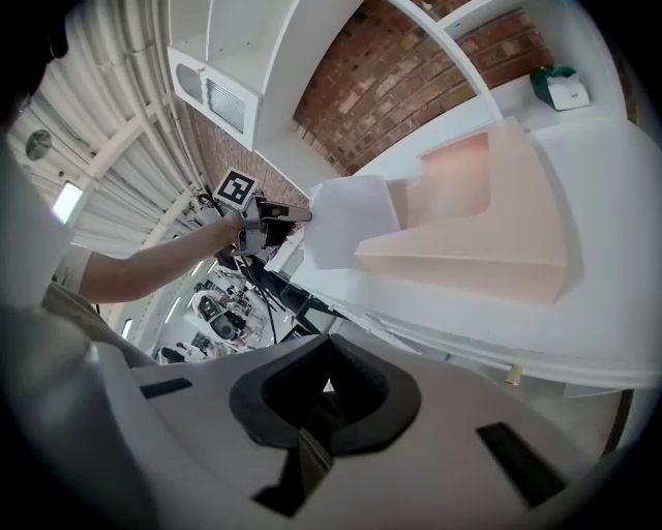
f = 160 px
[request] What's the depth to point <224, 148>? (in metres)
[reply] 1.184 m
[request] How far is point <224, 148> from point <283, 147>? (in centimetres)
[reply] 113.8 cm
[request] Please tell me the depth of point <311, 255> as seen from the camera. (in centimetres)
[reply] 33.9 cm
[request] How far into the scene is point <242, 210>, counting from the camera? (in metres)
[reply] 0.245 m
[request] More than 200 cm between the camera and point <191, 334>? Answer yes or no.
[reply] Yes
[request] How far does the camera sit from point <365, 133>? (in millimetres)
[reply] 577 mm
